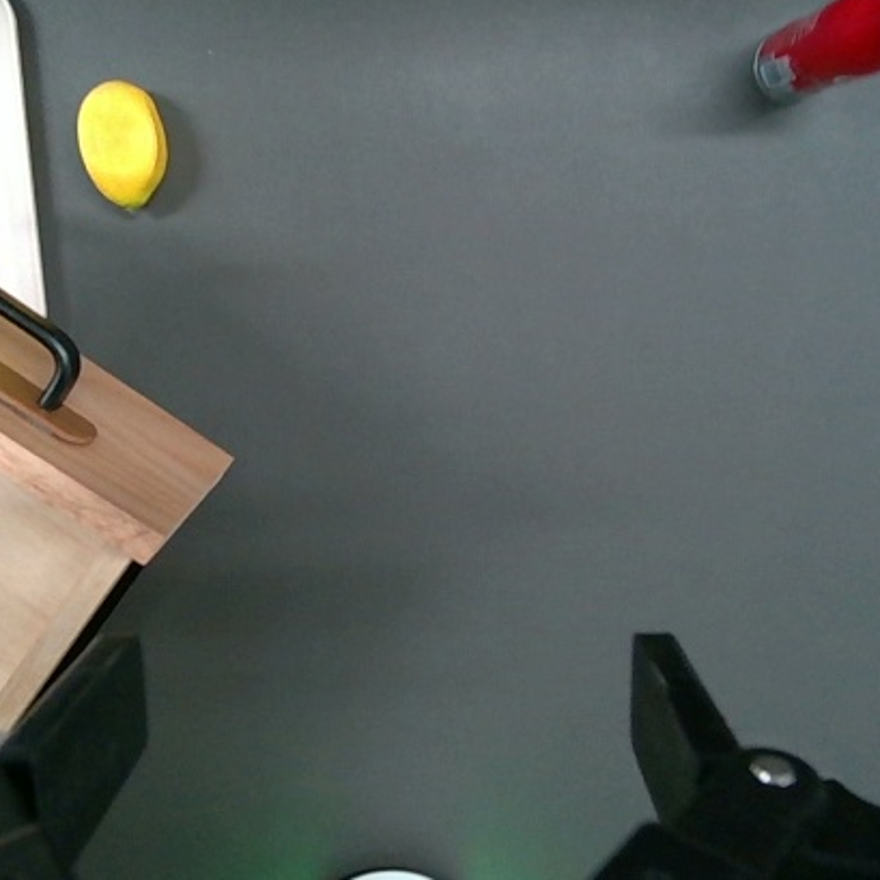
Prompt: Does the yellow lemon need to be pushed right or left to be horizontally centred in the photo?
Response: right

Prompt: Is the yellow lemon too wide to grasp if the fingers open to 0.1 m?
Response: nope

